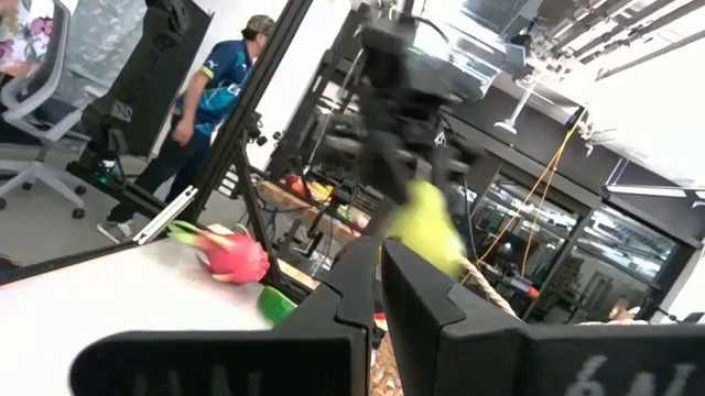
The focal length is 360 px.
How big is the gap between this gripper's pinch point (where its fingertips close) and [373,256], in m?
0.020

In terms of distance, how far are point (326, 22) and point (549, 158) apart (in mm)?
2761

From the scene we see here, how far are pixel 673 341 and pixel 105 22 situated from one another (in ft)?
11.431

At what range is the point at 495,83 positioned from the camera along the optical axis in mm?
3861

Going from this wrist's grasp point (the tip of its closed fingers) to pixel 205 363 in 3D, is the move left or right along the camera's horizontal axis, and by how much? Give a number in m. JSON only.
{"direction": "left", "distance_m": 0.025}

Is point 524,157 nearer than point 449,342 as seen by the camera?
No

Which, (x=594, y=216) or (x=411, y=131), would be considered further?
(x=594, y=216)

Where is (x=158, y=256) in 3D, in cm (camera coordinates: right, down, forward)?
(-34.2, 10.7, 63.0)

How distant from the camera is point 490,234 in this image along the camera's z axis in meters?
3.961

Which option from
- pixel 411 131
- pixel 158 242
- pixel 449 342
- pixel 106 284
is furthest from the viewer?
pixel 158 242

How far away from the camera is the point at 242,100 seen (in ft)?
2.354

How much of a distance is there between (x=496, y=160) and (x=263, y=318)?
3776 millimetres

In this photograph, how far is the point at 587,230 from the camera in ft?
12.807

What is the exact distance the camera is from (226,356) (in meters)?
0.034

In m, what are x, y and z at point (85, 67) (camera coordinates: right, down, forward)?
(-2.006, -0.974, 2.668)

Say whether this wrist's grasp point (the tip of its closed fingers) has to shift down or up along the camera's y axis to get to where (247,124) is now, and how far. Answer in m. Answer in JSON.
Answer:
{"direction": "up", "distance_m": 0.164}

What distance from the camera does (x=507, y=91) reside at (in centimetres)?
386.2

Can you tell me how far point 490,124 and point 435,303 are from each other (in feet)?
13.768

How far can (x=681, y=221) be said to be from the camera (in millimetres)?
3763

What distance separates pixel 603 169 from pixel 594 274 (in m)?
1.156

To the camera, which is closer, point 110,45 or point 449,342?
point 449,342

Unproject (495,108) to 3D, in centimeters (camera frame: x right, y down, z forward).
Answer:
(157.2, -96.3, 388.7)

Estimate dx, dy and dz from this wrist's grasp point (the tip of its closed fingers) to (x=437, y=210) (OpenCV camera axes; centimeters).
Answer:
(6.7, -0.6, 21.0)

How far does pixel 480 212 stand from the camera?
3956mm

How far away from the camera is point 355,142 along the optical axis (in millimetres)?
362

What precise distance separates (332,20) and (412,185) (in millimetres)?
3590

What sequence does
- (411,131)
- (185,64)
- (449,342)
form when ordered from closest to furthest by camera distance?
(449,342), (411,131), (185,64)
